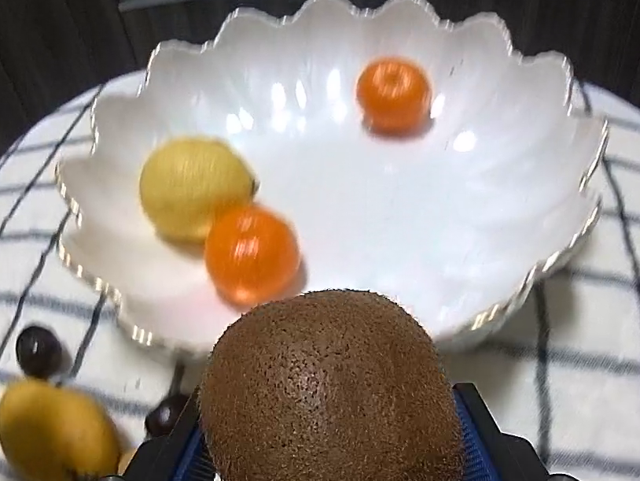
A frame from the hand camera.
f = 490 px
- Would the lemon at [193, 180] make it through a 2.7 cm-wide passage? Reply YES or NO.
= NO
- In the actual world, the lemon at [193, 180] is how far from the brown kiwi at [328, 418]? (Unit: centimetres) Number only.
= 17.8
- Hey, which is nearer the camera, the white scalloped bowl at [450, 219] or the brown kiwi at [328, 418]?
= brown kiwi
